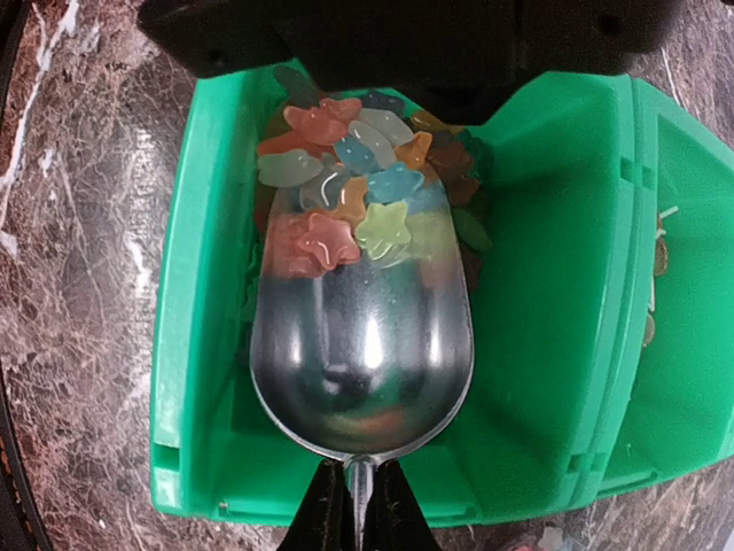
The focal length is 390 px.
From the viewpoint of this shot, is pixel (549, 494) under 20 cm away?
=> yep
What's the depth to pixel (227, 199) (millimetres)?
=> ~86 mm
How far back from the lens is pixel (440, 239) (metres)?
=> ~0.106 m
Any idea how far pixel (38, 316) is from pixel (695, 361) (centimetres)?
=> ~32.0 cm
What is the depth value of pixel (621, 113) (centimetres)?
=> ~9.3 cm
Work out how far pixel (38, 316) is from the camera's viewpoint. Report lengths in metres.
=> ~0.135 m
